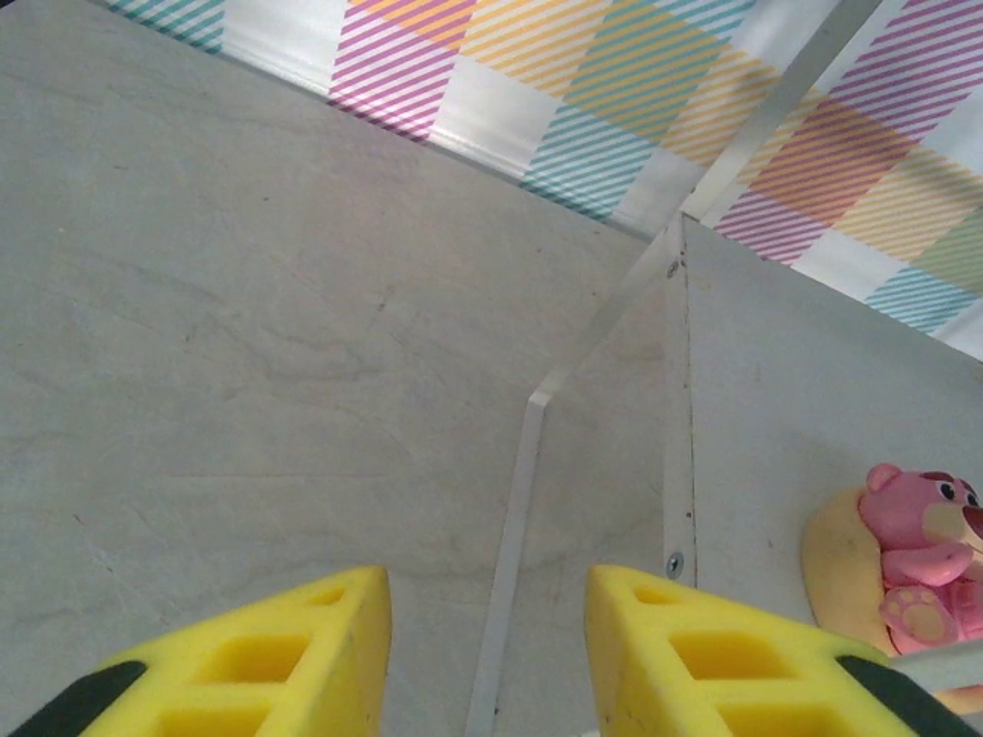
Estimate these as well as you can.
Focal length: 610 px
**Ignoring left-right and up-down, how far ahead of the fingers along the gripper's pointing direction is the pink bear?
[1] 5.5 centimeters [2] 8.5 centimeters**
[1] 5.5 centimeters

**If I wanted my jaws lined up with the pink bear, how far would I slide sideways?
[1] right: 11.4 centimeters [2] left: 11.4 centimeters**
[1] right: 11.4 centimeters

